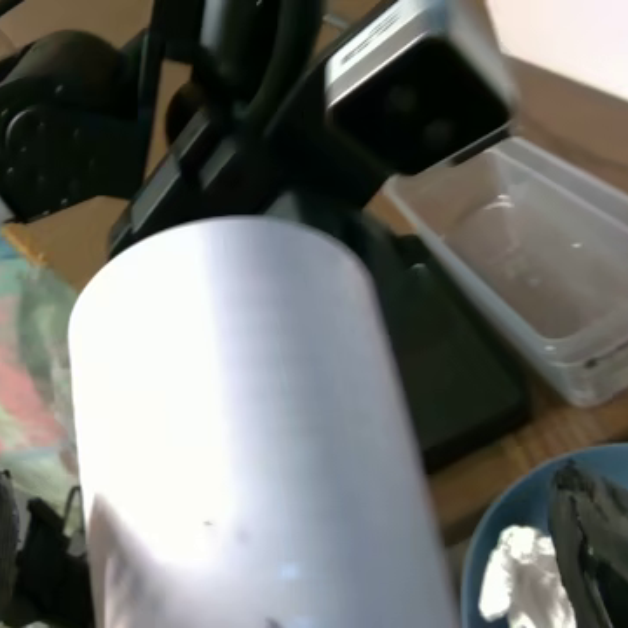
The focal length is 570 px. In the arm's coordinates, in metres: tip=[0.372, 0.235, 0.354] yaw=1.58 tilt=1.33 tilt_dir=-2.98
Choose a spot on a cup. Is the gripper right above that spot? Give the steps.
Cup: at (241, 402)
Going straight down, the gripper lands at: (270, 519)
Error right in the picture ≈ 0.005 m, after correcting for the viewing angle (in raw pixels, the point is left of the landing spot)
Error up in the picture ≈ 0.010 m
Picture right, in the arm's axes = (cos(yaw), sin(yaw)) = (cos(1.58), sin(1.58)) = (-0.009, 1.000)
Picture up, in the arm's axes = (-sin(yaw), cos(yaw)) = (-1.000, -0.009)
Move = error right × picture right + error up × picture up = 0.005 × (-0.009, 1.000) + 0.010 × (-1.000, -0.009) = (-0.010, 0.005) m
Target = tip + move = (0.372, 0.235) + (-0.010, 0.005) = (0.362, 0.240) m
Length of the move = √((-0.010)² + 0.005²) = 0.011 m
Lined up (within 0.02 m)? 0.011 < 0.02, so yes
